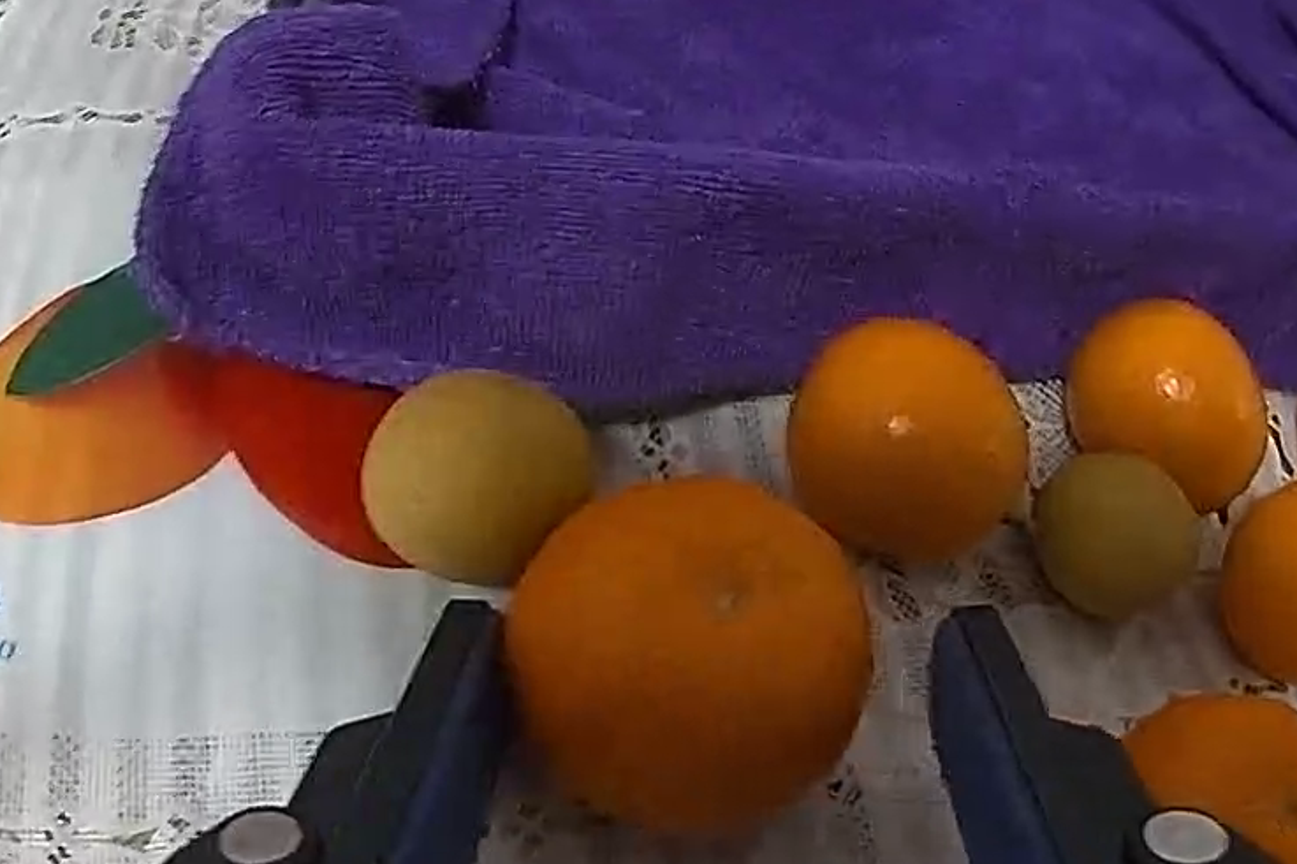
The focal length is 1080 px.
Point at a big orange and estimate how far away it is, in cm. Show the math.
Pixel: (685, 630)
Edges: (517, 699), (865, 612)
Span in the image = √((865 − 517)² + (699 − 612)²) = 359 px
Real span ≈ 3.6 cm
Distance = focal length × real span / span in the image = 1080 × 3.6 / 359 = 10.8 cm
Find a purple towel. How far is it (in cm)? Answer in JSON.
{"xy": [715, 43], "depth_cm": 21.4}
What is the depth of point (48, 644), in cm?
10.8
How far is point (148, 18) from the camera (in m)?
0.183
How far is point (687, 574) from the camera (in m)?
0.104
